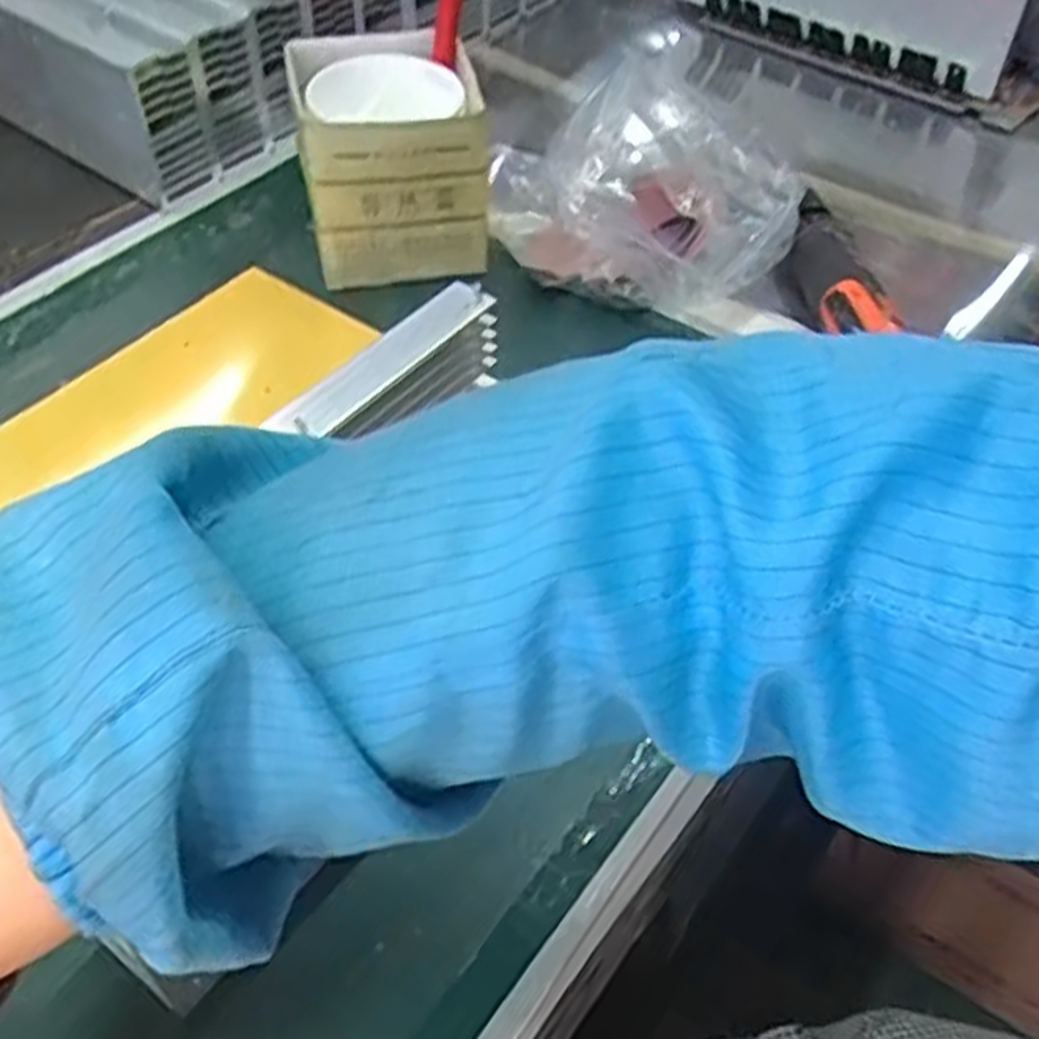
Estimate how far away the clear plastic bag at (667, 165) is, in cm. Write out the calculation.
Endpoints: (579, 101), (762, 279)
Physical size ≈ 15.2 cm
Size in pixels = sqrt((762 - 579)^2 + (279 - 101)^2) = 255 px
Focal length ≈ 1020 px
Distance from the camera = focal length * physical size / size in pixels = 1020 * 15.2 / 255 = 60.8 cm
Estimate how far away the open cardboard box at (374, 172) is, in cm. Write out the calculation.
Endpoints: (386, 34), (386, 285)
Physical size ≈ 15.6 cm
Size in pixels = 285 - 34 = 251 px
Distance from the camera = focal length * physical size / size in pixels = 1020 * 15.6 / 251 = 63.4 cm
